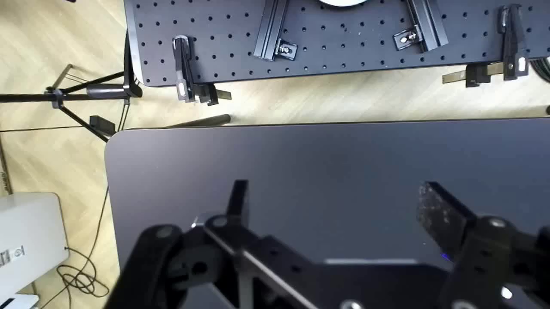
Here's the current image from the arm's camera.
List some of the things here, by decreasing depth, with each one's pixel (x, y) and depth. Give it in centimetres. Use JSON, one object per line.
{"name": "black cable", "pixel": [84, 283], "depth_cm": 180.6}
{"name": "white box", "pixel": [33, 240], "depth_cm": 159.5}
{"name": "black tripod", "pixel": [96, 89], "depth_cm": 137.4}
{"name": "black metal bracket", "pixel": [130, 88], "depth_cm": 134.4}
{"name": "black clamp", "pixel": [187, 90], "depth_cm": 51.9}
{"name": "black metal bracket", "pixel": [181, 48], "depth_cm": 51.1}
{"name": "black perforated metal board", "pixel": [329, 39], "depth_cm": 50.0}
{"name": "black metal bracket", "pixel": [269, 44], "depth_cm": 49.8}
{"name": "black metal bracket", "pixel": [428, 30], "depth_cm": 46.6}
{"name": "black clamp", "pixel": [514, 64], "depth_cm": 46.3}
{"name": "black metal bracket", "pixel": [515, 56], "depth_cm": 45.9}

